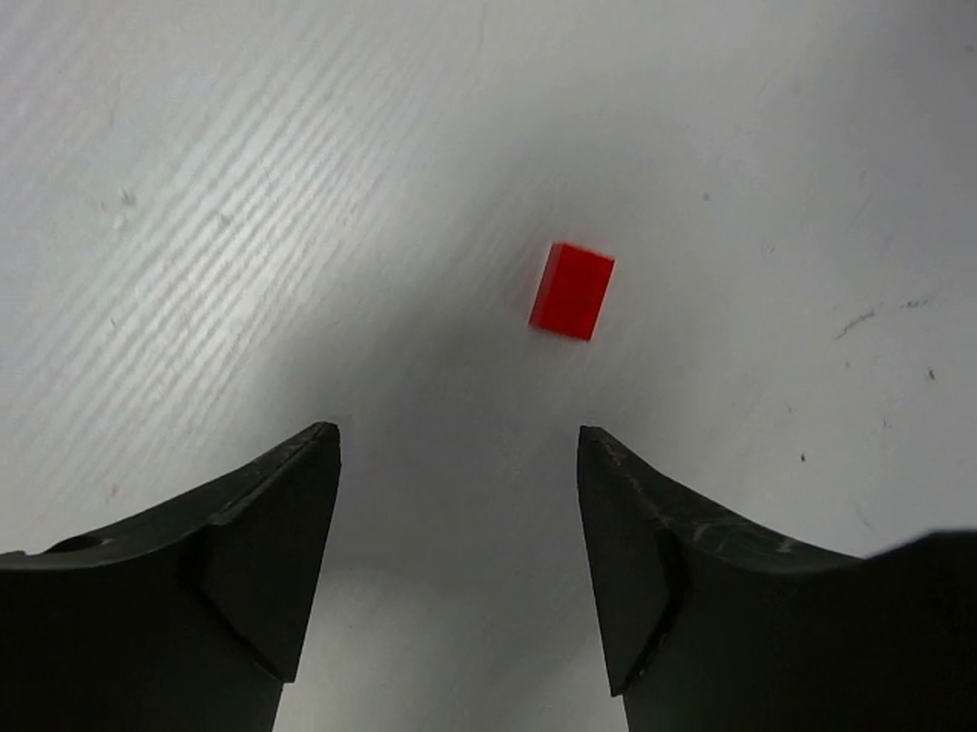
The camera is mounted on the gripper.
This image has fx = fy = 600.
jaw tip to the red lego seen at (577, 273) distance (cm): 5.5
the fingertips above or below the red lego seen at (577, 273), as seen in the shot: below
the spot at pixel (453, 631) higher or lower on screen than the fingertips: lower
